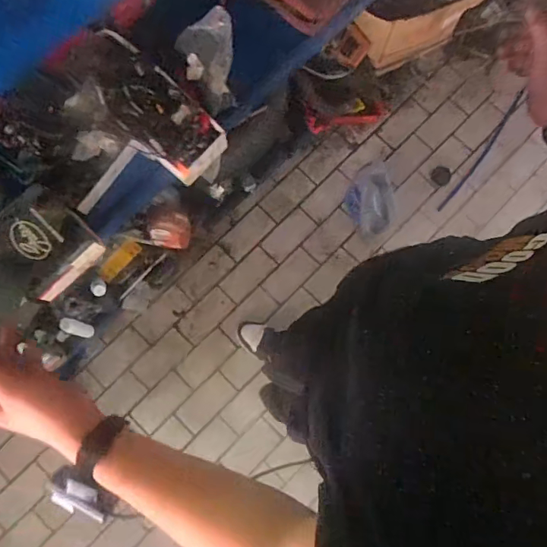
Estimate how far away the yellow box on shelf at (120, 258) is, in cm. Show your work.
Edge pixels: (136, 241), (100, 278)
Actual span ≈ 15.1 cm
Span in pixels = √((136 - 100)² + (278 - 241)²) = 52 px
Focal length ≈ 490 px
Depth = focal length · actual span / span in pixels = 490 · 15.1 / 52 = 142.3 cm
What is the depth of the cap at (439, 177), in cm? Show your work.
Edge pixels: (429, 176), (451, 176)
Actual span ≈ 8.4 cm
Span in pixels = 451 - 429 = 22 px
Depth = focal length · actual span / span in pixels = 490 · 8.4 / 22 = 187.1 cm
